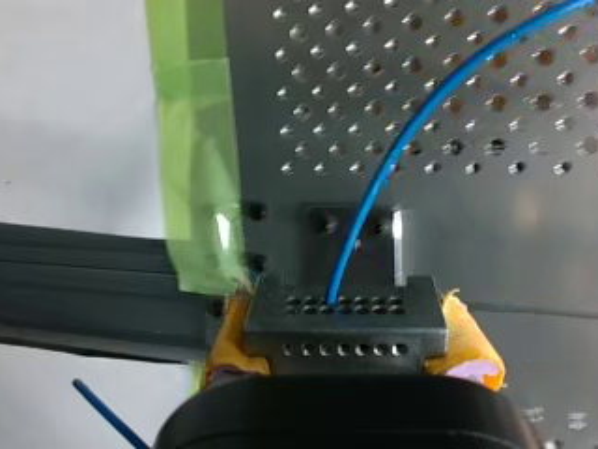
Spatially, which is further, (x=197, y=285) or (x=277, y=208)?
(x=197, y=285)

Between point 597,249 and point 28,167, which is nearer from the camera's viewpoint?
point 597,249

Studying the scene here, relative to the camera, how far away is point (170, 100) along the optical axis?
13.21 inches

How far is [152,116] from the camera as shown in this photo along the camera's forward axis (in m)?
0.34

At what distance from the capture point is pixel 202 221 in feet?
1.09

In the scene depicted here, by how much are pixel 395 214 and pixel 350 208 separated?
2.5 cm

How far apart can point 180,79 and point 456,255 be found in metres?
0.18

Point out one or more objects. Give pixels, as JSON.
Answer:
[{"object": "black connector block", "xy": [346, 322]}, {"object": "blue cable", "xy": [404, 141]}]

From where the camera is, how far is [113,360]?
38.5 cm

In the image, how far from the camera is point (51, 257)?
0.40m

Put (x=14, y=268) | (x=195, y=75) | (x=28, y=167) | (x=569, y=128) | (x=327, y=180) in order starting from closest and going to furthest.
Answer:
(x=569, y=128) → (x=327, y=180) → (x=195, y=75) → (x=28, y=167) → (x=14, y=268)

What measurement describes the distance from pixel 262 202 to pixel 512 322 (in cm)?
14.9

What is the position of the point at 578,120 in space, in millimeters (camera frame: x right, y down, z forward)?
(127, -47, 250)

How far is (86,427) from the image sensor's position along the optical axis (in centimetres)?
40.7

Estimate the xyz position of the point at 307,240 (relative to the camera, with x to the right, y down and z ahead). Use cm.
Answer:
(0.5, 0.9, 30.9)

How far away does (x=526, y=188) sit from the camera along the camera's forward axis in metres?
0.26

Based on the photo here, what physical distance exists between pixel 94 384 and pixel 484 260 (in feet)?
0.91

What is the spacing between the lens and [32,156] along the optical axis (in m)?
0.39
